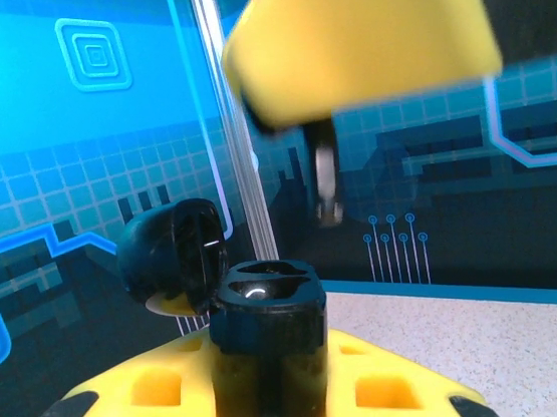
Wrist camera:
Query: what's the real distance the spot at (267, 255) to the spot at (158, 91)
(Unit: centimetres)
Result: 43.4 centimetres
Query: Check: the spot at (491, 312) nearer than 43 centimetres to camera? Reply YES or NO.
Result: NO
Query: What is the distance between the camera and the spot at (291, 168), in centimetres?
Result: 84.8 centimetres
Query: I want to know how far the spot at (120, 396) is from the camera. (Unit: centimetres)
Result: 6.8 centimetres
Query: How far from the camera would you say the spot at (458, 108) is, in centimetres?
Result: 64.1 centimetres
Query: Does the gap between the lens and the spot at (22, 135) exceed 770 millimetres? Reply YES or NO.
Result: NO
